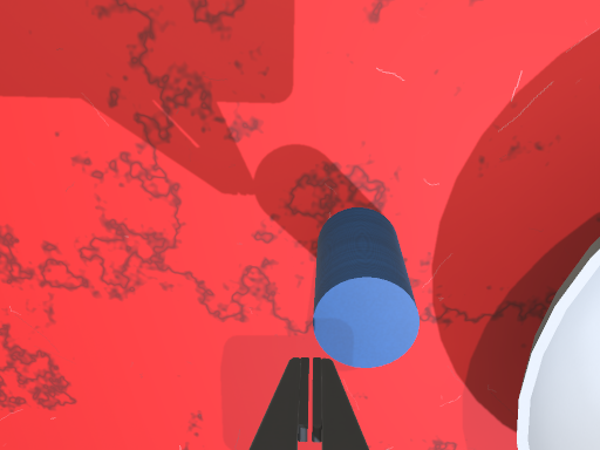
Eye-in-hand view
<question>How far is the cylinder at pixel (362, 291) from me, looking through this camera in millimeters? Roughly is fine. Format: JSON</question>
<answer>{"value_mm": 131}</answer>
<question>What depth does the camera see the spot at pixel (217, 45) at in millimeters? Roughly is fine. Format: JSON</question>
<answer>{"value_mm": 156}</answer>
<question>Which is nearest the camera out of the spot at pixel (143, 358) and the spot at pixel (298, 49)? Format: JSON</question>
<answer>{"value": "spot at pixel (298, 49)"}</answer>
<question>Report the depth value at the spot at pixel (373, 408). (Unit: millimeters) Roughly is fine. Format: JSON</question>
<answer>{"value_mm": 202}</answer>
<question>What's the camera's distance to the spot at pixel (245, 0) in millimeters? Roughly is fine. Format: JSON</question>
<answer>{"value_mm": 151}</answer>
